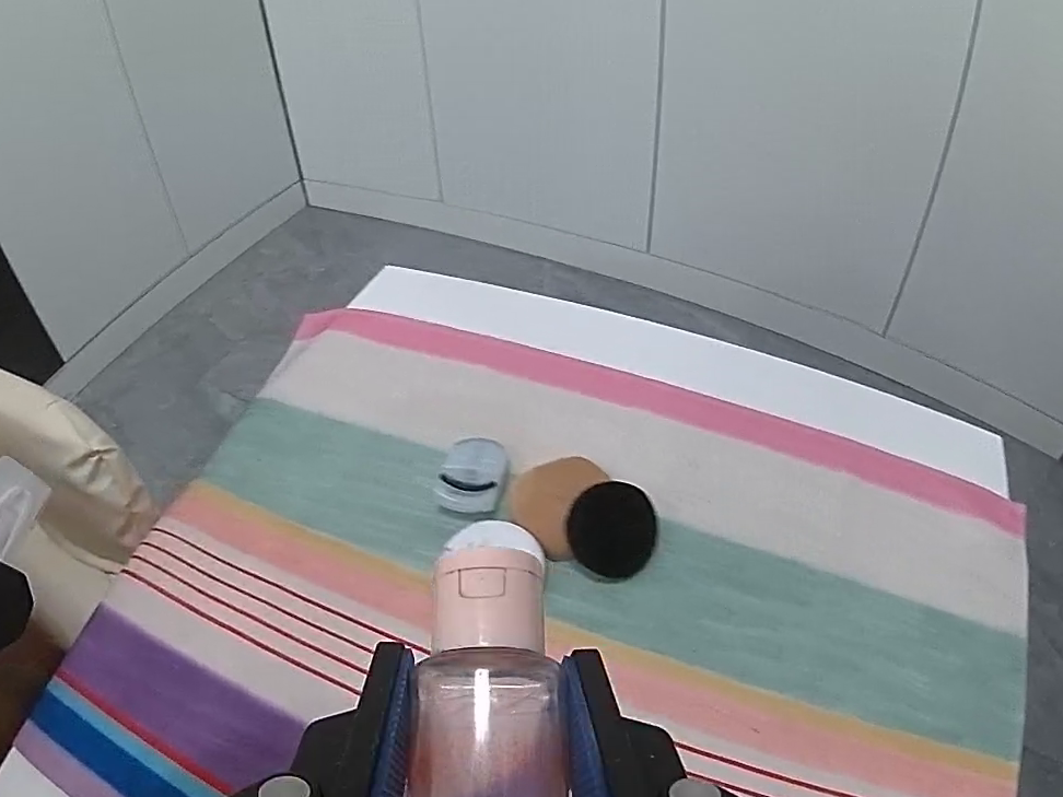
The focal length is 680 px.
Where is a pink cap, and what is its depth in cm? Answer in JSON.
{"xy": [489, 601], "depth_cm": 11.4}
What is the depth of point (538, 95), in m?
1.056
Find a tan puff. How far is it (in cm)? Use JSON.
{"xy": [553, 491], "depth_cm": 39.0}
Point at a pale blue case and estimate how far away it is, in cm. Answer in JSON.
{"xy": [470, 476], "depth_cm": 40.2}
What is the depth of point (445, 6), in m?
0.989
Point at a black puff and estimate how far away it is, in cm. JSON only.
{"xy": [610, 528], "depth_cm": 36.2}
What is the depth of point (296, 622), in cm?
36.8
